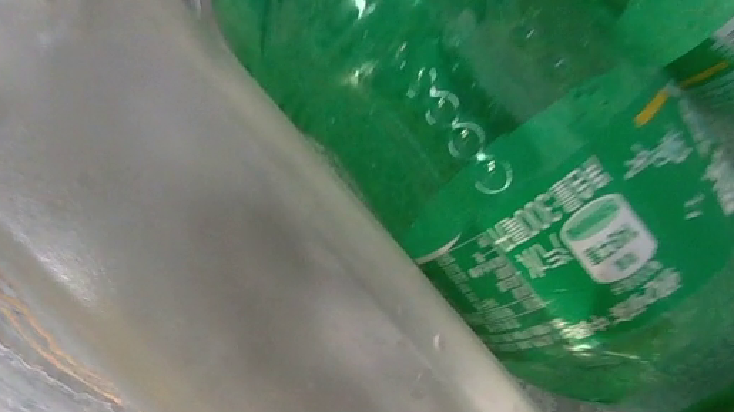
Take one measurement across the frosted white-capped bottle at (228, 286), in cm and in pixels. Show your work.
Real size ~ 5.3 cm
Edge pixels: (118, 385), (341, 185)
Size in the image = sqrt((341 - 118)**2 + (385 - 185)**2) = 300 px
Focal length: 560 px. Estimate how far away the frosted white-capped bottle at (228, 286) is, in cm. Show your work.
Distance = focal length * real size / size in the image = 560 * 5.3 / 300 = 9.9 cm
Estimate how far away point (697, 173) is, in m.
0.091
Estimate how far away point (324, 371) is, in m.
0.095
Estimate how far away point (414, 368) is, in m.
0.095
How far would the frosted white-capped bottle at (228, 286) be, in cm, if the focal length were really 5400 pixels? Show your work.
Distance = focal length * real size / size in the image = 5400 * 5.3 / 300 = 95.4 cm
